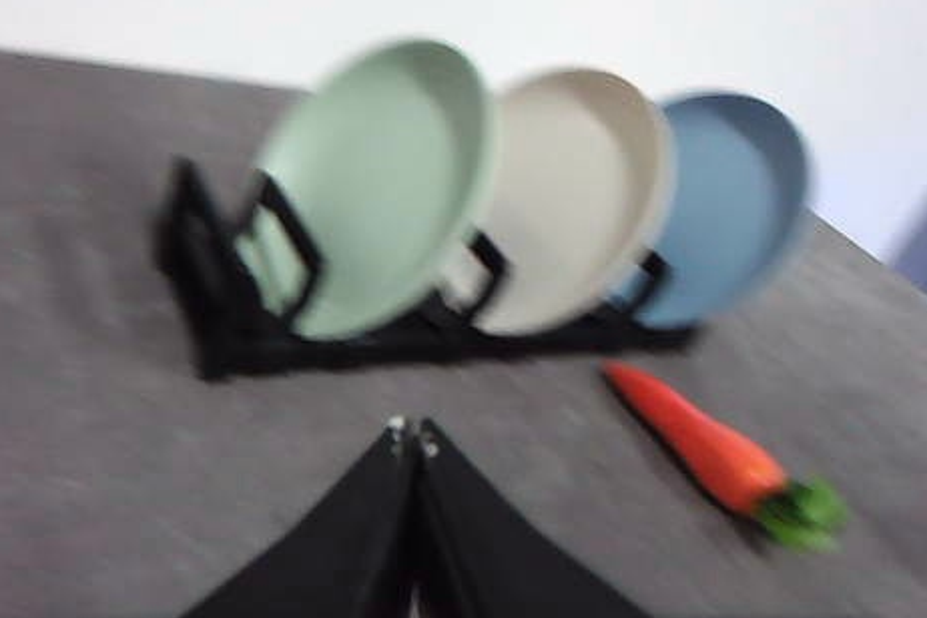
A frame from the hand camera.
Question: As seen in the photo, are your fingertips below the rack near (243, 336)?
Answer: yes

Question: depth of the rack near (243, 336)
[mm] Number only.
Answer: 513

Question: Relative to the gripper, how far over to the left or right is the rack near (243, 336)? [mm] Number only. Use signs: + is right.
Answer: -95

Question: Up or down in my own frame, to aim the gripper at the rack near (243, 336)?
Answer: down

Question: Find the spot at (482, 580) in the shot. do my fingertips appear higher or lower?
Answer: higher

